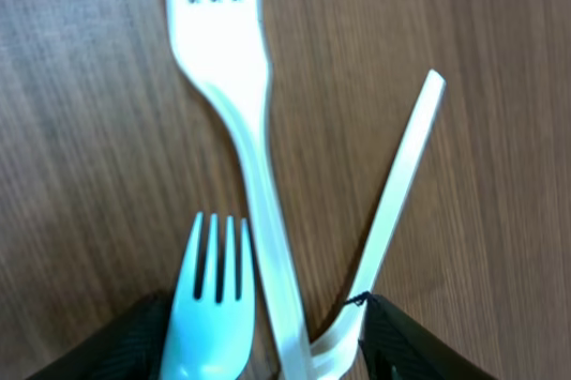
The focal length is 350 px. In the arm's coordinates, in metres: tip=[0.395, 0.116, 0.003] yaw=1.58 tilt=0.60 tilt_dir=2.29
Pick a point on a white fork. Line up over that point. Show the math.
White fork: at (214, 27)
Spot straight below the gripper: (246, 296)
Gap right in the picture ≈ -0.008 m
Gap up in the picture ≈ 0.078 m
Picture right, in the arm's axes = (cos(yaw), sin(yaw)) = (cos(1.58), sin(1.58)) = (-0.009, 1.000)
Picture up, in the arm's axes = (-sin(yaw), cos(yaw)) = (-1.000, -0.009)
Move = gap right * picture right + gap up * picture up = -0.008 * (-0.009, 1.000) + 0.078 * (-1.000, -0.009) = (-0.078, -0.009) m
New position = tip + move = (0.395, 0.116) + (-0.078, -0.009) = (0.317, 0.107) m
Distance to move = sqrt((-0.078)^2 + (-0.009)^2) = 0.079 m
Lined up to begin with (within 0.02 m)? 0.079 >= 0.02, so no
